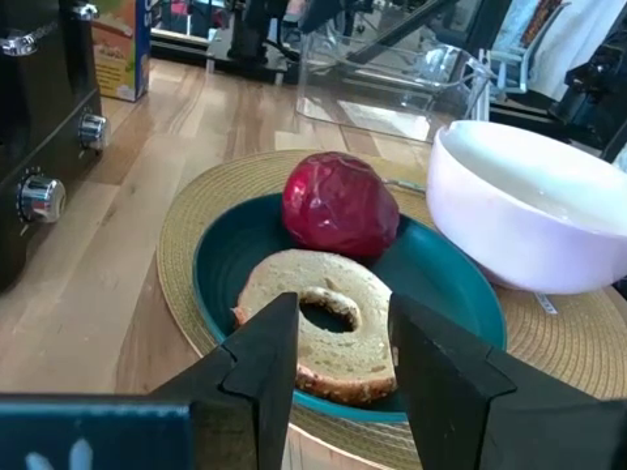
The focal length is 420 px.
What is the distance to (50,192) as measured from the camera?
0.250 m

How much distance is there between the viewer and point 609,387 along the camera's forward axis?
0.926 ft

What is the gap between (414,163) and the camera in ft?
1.744

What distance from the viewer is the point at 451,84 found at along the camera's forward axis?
2.154 ft

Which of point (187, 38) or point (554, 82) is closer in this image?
point (187, 38)

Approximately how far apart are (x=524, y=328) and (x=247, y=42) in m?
0.567

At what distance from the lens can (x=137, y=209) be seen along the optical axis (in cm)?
33.6

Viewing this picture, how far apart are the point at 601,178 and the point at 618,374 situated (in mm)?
174

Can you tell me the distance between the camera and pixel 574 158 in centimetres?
39.1

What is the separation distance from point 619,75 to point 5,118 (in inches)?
34.65

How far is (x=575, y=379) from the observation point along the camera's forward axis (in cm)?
28.2

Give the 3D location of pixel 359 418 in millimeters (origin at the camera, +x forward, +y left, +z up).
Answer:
(192, -21, -84)

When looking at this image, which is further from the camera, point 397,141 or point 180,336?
point 397,141

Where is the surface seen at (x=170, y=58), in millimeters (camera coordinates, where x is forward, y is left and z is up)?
(661, 225, 278)

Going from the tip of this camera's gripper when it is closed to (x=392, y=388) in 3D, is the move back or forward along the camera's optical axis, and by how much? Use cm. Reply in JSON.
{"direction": "forward", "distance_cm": 10.8}

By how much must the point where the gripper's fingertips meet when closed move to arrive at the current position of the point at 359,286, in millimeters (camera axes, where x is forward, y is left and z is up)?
(163, -20, -13)

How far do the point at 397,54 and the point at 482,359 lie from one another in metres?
0.695

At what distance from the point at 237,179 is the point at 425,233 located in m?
0.180

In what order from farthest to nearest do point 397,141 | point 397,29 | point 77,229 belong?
1. point 397,29
2. point 397,141
3. point 77,229

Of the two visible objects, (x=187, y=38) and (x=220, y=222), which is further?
(x=187, y=38)

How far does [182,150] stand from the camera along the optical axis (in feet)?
1.409

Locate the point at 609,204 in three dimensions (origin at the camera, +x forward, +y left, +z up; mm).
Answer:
(365, -256, 27)

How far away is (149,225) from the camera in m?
0.323

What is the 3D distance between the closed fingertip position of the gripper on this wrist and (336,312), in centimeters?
15.6

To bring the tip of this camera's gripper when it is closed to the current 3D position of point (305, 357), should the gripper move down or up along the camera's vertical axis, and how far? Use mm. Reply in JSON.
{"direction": "down", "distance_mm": 43}

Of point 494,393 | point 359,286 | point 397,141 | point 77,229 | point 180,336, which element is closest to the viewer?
point 494,393

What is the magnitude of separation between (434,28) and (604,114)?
14.66 inches
